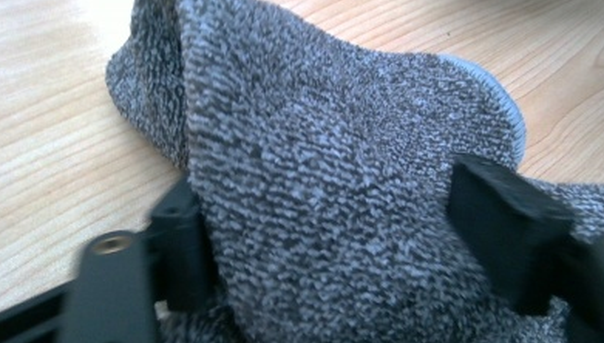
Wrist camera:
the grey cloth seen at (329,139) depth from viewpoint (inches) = 3
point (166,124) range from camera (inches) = 4
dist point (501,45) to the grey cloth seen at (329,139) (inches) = 7
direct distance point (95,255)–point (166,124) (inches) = 2
